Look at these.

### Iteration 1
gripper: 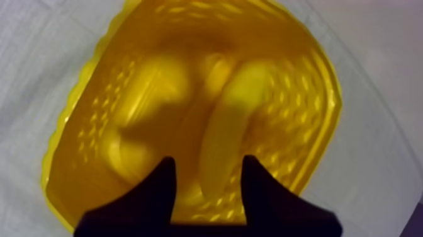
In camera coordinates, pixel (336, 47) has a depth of 11.4in.

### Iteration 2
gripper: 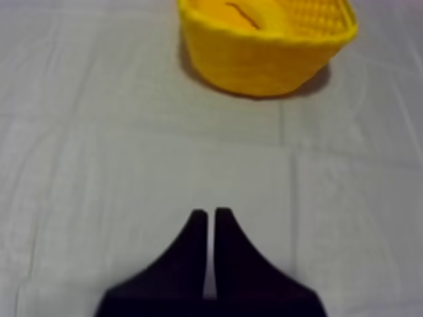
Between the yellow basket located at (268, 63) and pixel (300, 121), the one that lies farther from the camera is pixel (300, 121).
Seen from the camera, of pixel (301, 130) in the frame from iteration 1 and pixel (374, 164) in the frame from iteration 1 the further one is pixel (374, 164) in the frame from iteration 1.
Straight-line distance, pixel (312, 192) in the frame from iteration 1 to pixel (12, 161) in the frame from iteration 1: 15.1in.
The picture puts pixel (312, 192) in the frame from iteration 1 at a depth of 12.2in.
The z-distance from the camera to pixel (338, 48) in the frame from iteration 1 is 11.4in.
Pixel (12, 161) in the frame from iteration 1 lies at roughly 8.0in from the camera.
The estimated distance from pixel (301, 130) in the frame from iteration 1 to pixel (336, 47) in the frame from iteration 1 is 6.2in.
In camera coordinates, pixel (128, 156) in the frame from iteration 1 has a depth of 9.3in.
